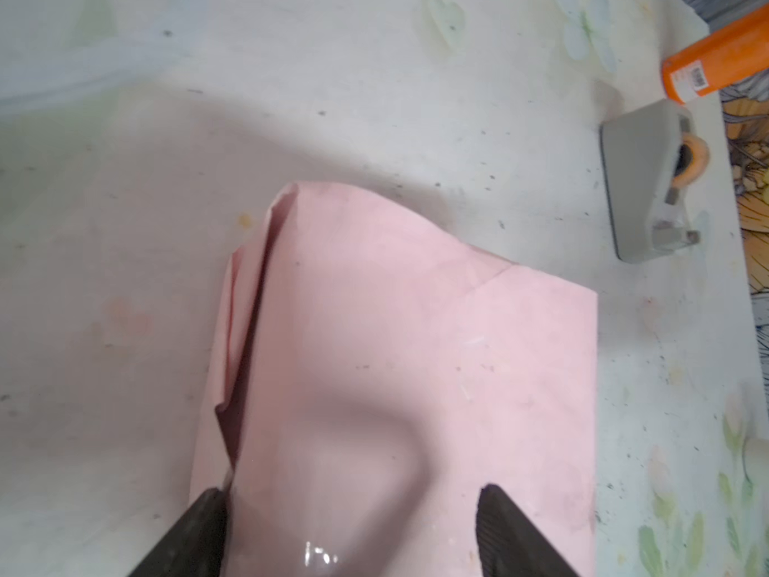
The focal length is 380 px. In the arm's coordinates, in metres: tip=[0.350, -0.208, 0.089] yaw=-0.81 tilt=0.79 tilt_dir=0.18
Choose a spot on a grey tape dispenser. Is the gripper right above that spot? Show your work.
Grey tape dispenser: at (649, 188)
Going straight down, the gripper lands at: (350, 513)
Gap right in the image ~ 0.301 m
Gap up in the image ~ 0.166 m
Image right, in the arm's axes = (cos(yaw), sin(yaw)) = (cos(-0.81), sin(-0.81)) = (0.689, -0.724)
Image up, in the arm's axes = (-sin(yaw), cos(yaw)) = (0.724, 0.689)
Move = gap right * image right + gap up * image up = 0.301 * (0.689, -0.724) + 0.166 * (0.724, 0.689) = (0.328, -0.104) m
New position = tip + move = (0.350, -0.208) + (0.328, -0.104) = (0.678, -0.312) m
Length of the move = sqrt(0.328**2 + (-0.104)**2) = 0.344 m
Lined up (within 0.02 m)? 0.344 >= 0.02, so no
